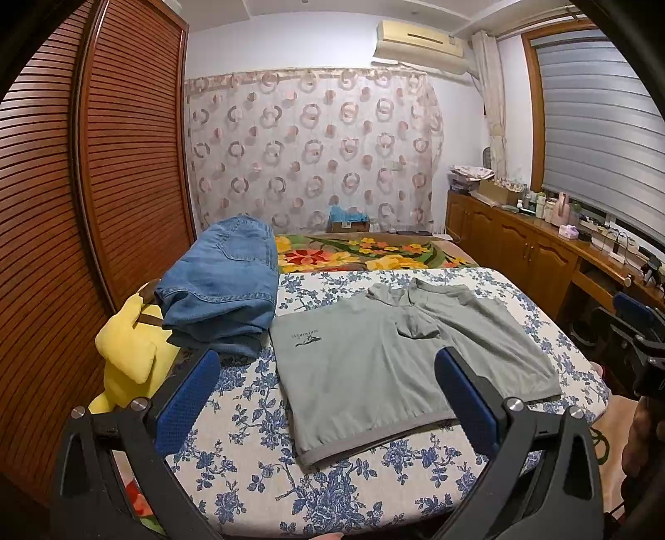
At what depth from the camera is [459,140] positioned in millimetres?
1866

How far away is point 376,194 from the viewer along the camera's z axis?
2.079m

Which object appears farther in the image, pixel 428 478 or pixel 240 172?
pixel 240 172

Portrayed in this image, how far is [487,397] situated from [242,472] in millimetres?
227

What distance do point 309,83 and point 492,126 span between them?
157.7cm

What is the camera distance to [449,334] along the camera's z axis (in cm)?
35.6

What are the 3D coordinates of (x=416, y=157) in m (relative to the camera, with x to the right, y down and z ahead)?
(0.765, -1.041, 1.923)

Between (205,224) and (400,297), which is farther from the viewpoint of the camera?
(205,224)

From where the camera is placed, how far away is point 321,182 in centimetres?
203.3

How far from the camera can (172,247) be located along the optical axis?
1.031m

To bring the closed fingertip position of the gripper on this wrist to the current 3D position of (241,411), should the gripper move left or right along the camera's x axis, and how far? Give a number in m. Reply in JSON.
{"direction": "left", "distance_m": 0.095}

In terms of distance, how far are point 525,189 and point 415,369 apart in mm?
1956

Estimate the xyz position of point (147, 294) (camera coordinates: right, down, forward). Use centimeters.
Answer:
(-44.3, 3.5, 52.8)

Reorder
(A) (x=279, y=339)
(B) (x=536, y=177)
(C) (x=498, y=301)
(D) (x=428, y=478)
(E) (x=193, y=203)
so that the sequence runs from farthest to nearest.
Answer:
(E) (x=193, y=203) → (B) (x=536, y=177) → (C) (x=498, y=301) → (A) (x=279, y=339) → (D) (x=428, y=478)

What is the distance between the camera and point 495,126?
1.543 m

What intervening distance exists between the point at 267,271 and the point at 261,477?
0.282m

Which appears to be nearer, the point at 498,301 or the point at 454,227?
the point at 498,301

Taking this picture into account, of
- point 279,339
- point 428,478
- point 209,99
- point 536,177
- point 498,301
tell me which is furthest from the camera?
point 209,99

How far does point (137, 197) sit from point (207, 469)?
94.4 centimetres

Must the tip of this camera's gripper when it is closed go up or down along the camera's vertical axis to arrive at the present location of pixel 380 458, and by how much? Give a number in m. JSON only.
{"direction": "down", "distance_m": 0.137}

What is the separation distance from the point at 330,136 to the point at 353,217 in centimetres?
70.5

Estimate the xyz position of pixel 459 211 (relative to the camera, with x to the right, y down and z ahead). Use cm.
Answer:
(115.0, -59.6, 196.8)

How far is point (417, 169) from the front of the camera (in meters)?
1.970

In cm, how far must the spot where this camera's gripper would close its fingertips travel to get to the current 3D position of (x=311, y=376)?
18.9

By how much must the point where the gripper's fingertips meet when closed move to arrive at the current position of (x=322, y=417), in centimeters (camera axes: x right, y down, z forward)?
(-0.3, 11.0, 11.5)

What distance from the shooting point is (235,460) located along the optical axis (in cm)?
19.5

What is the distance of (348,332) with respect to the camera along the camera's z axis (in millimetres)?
374
